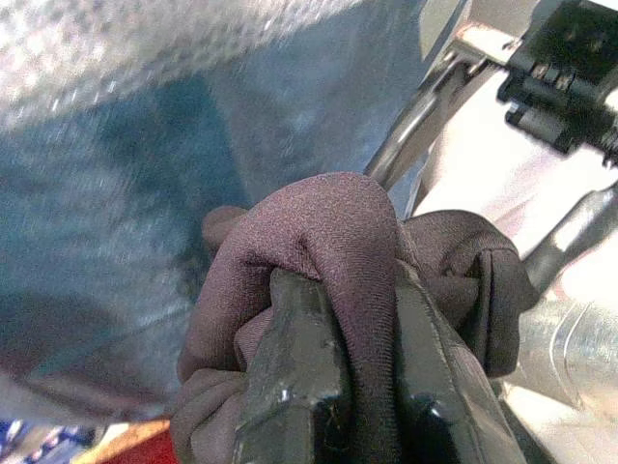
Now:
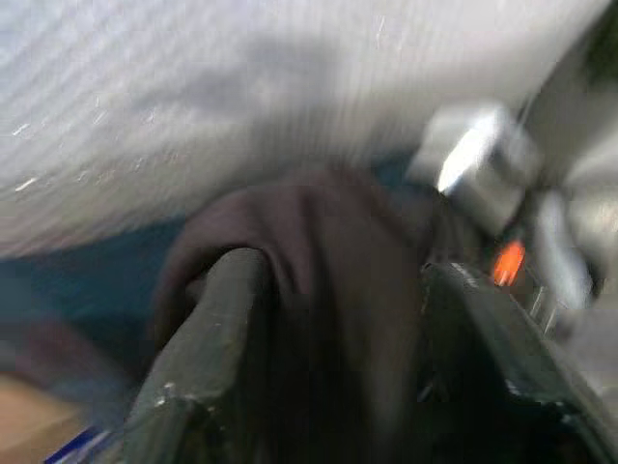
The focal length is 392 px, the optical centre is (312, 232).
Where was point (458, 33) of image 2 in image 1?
out of view
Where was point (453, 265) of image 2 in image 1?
on the gripper
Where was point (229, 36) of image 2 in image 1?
out of view
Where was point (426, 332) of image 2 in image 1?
on the gripper
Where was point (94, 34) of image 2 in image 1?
out of view
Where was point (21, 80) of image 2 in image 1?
out of view
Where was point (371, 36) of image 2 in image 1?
out of view
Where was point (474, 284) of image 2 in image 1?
on the gripper
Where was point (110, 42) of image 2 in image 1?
out of view
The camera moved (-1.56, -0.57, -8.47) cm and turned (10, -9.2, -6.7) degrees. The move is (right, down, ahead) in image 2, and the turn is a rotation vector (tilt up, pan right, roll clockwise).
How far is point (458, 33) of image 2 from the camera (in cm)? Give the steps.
In image 1: out of view, so can't triangulate
Depth ≈ 21.7 cm
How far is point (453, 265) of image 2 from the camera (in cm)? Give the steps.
In image 1: it moves with the camera, so can't triangulate
Depth ≈ 8.5 cm
